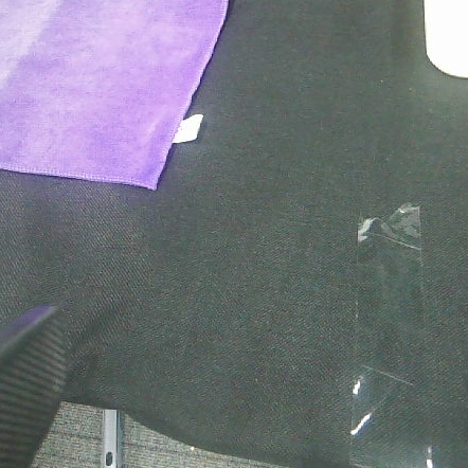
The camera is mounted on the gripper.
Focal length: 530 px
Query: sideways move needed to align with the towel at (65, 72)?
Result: Around 17.2 centimeters left.
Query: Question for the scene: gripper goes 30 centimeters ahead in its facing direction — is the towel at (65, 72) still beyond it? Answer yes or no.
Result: Yes
